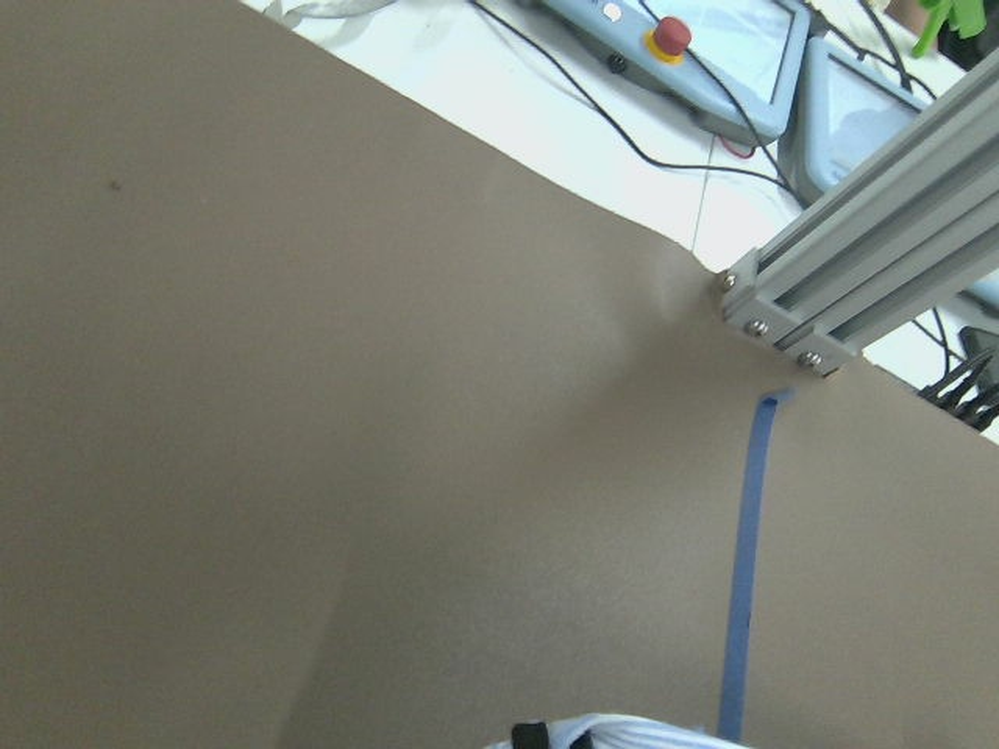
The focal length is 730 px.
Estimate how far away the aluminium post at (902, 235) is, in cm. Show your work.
True size ≈ 6.7 cm
Edges: (851, 173), (953, 297)
Size in the image = √((953 − 851)² + (297 − 173)²) = 161 px
Depth = focal length × true size ÷ size in the image = 730 × 6.7 ÷ 161 = 30.4 cm
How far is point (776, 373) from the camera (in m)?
0.348
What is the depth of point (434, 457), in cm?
25.8
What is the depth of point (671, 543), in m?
0.282
